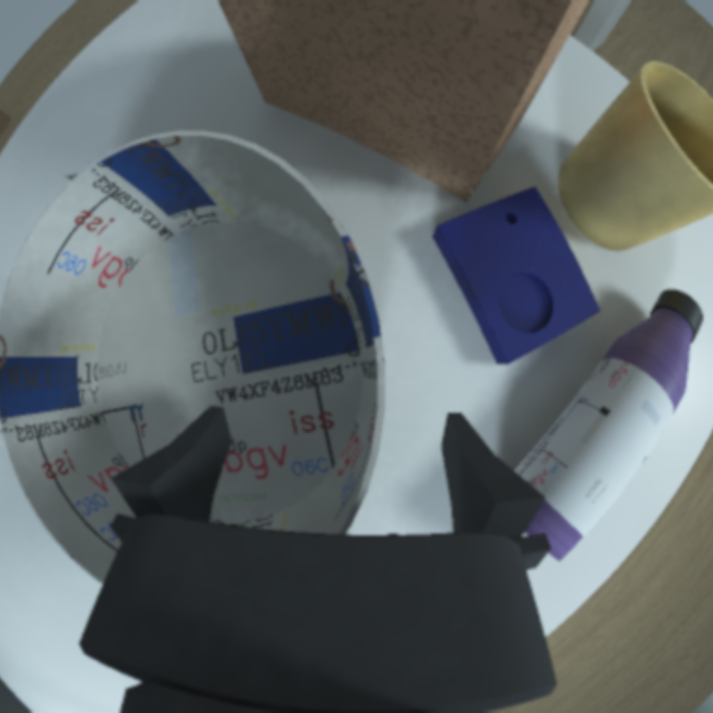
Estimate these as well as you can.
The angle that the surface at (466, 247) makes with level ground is 0 deg.
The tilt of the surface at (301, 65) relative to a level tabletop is 90 deg.
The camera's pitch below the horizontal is 86 deg.
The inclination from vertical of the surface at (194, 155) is 1 deg.
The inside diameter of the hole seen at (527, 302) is 2.8cm.
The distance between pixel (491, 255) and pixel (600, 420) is 8.6cm.
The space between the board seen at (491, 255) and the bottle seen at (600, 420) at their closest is 1.6cm.
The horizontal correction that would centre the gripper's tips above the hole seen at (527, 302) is 9.7cm.
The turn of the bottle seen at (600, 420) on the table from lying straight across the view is 48 deg.
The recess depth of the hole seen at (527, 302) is 0.4cm.
